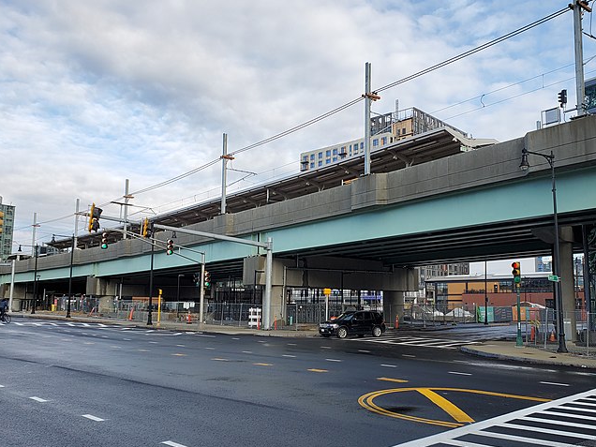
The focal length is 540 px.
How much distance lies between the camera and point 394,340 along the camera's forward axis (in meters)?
34.1

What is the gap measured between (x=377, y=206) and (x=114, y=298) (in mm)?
60263

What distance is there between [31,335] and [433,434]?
30.4 meters

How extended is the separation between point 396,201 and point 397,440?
72.4 ft

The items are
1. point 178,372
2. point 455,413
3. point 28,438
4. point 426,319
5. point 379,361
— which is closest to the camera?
point 28,438

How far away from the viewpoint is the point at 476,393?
40.2 feet

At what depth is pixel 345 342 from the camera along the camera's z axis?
32.2 meters

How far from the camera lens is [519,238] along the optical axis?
3454cm

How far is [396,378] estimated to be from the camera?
14963mm

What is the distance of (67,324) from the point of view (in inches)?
1988

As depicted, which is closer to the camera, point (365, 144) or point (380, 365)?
point (380, 365)

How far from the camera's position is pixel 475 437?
26.1ft

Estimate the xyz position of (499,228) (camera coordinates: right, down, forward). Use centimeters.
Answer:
(1037, 24, 2756)

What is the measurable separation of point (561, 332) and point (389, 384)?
1370 centimetres

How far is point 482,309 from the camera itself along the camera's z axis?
220ft

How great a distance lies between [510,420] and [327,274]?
38917mm

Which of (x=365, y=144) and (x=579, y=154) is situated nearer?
(x=579, y=154)

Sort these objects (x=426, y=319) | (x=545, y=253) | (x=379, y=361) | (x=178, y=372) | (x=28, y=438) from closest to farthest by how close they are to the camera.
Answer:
(x=28, y=438)
(x=178, y=372)
(x=379, y=361)
(x=545, y=253)
(x=426, y=319)

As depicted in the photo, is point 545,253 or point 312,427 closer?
point 312,427

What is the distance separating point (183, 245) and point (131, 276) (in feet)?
86.6

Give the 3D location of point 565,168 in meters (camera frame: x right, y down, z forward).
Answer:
(10.69, -2.21, 21.26)

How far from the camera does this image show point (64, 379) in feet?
46.6

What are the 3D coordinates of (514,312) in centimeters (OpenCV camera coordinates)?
(2847, 1168, 6975)
